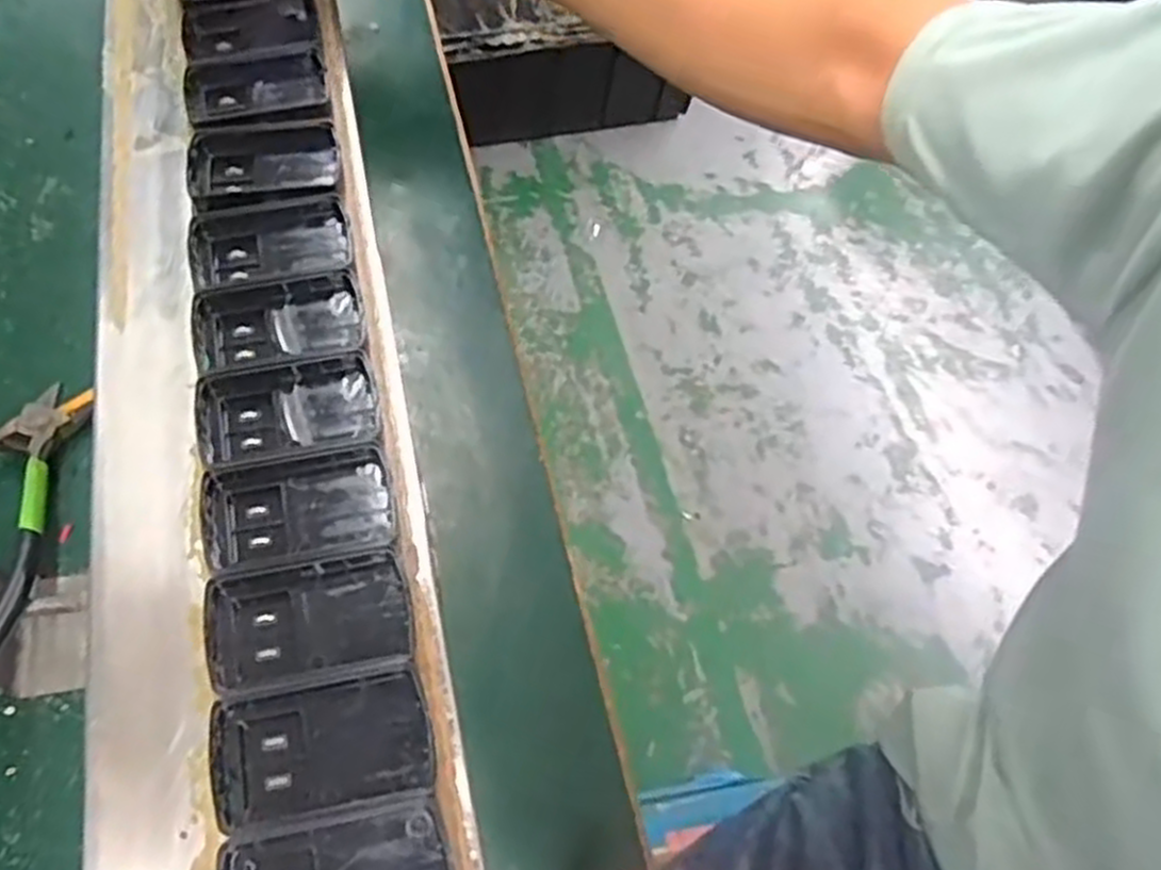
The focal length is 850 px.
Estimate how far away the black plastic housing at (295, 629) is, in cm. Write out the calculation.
Opposite edges: (205, 640), (408, 604)
Physical span ≈ 7.3 cm
Span in pixels = √((408 - 205)² + (640 - 604)²) = 206 px
Depth = focal length × physical span / span in pixels = 850 × 7.3 / 206 = 30.1 cm
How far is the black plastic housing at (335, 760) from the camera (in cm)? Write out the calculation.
Opposite edges: (210, 770), (430, 728)
Physical span ≈ 7.3 cm
Span in pixels = √((430 - 210)² + (770 - 728)²) = 224 px
Depth = focal length × physical span / span in pixels = 850 × 7.3 / 224 = 27.7 cm
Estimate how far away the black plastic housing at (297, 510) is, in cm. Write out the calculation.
Opposite edges: (202, 528), (392, 497)
Physical span ≈ 7.2 cm
Span in pixels = √((392 - 202)² + (528 - 497)²) = 193 px
Depth = focal length × physical span / span in pixels = 850 × 7.2 / 193 = 31.7 cm
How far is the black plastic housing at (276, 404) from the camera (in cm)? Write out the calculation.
Opposite edges: (196, 427), (376, 396)
Physical span ≈ 7.3 cm
Span in pixels = √((376 - 196)² + (427 - 396)²) = 183 px
Depth = focal length × physical span / span in pixels = 850 × 7.3 / 183 = 33.9 cm
